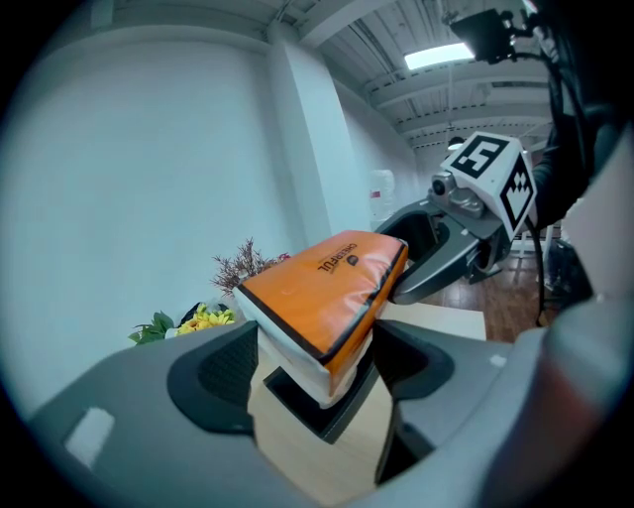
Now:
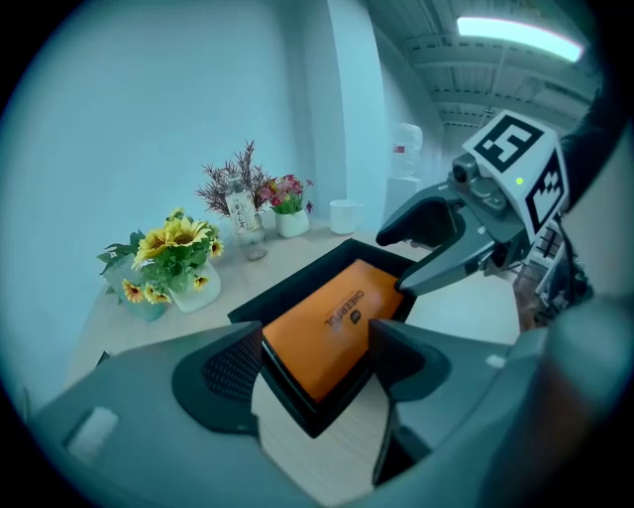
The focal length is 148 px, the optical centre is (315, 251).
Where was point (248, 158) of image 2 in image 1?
[249, 249]
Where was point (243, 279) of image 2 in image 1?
[260, 349]
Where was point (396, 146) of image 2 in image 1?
[372, 192]
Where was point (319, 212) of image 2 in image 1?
hidden
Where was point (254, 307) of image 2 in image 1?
[279, 378]
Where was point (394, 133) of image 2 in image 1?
[368, 180]
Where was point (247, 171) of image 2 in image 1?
[250, 259]
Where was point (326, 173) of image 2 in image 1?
[314, 233]
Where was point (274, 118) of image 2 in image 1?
[263, 194]
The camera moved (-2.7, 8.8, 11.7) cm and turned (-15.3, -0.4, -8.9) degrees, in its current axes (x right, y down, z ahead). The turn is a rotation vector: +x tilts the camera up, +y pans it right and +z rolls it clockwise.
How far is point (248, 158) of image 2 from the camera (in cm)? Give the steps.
In image 1: (249, 249)
Lens distortion: too large to triangulate
Depth ≈ 35.7 cm
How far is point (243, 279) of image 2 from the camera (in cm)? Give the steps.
In image 1: (260, 349)
Lens distortion: too large to triangulate
Depth ≈ 32.4 cm
